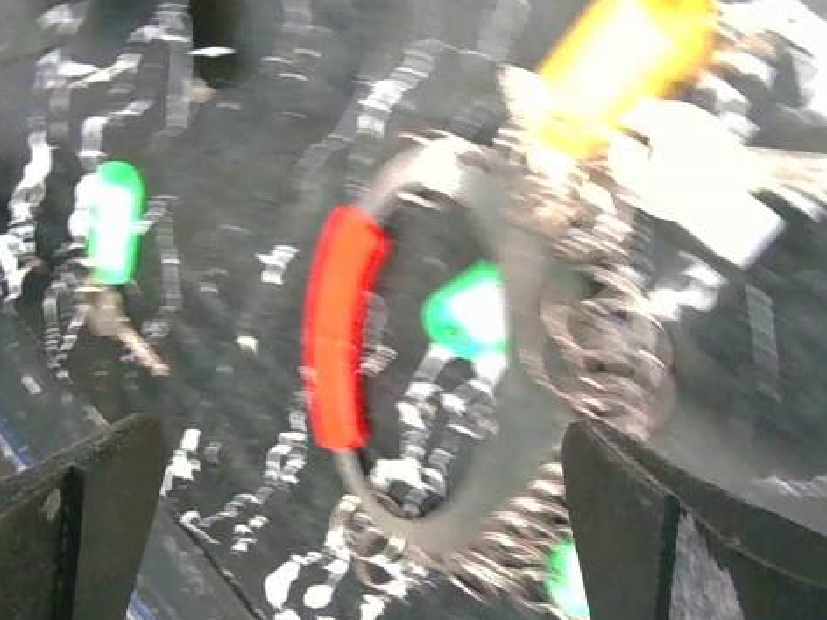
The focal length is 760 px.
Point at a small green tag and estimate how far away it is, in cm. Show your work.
Pixel: (466, 303)
Opposite edges: (458, 278), (472, 359)
Size in the image = √((472 - 458)² + (359 - 278)²) = 82 px
True size ≈ 2.4 cm
Distance = focal length × true size / size in the image = 760 × 2.4 / 82 = 22.2 cm
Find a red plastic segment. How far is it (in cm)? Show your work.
Pixel: (353, 239)
Opposite edges: (327, 447), (354, 207)
Size in the image = √((354 - 327)² + (447 - 207)²) = 242 px
True size ≈ 8.0 cm
Distance = focal length × true size / size in the image = 760 × 8.0 / 242 = 25.1 cm
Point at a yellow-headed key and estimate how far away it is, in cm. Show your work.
Pixel: (631, 49)
Opposite edges: (584, 13), (652, 97)
Size in the image = √((652 - 584)² + (97 - 13)²) = 108 px
True size ≈ 2.7 cm
Distance = focal length × true size / size in the image = 760 × 2.7 / 108 = 19.0 cm
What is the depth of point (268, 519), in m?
0.292
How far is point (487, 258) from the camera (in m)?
0.214
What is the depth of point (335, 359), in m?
0.243
